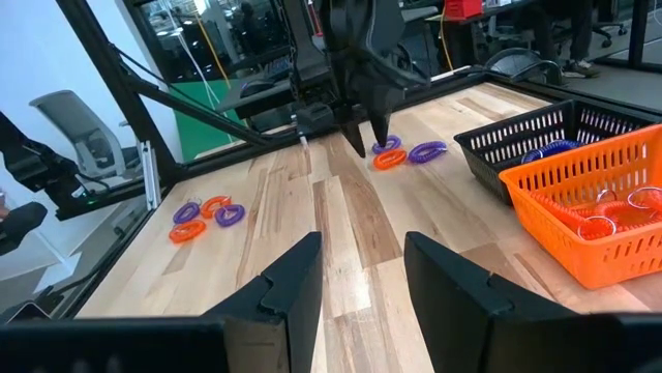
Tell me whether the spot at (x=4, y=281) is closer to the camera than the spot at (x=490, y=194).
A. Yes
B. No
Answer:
B
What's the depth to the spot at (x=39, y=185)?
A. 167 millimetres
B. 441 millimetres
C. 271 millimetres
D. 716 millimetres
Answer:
D
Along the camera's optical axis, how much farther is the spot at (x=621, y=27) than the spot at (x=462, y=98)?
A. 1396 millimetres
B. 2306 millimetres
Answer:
B
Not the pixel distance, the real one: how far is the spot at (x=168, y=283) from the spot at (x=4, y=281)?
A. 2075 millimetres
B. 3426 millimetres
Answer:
B
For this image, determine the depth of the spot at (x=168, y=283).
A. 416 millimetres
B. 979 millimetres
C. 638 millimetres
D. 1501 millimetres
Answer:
A
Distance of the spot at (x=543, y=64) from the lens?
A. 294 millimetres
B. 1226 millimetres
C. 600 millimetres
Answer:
C
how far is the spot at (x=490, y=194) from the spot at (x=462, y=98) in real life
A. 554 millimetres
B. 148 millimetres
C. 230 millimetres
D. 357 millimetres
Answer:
D
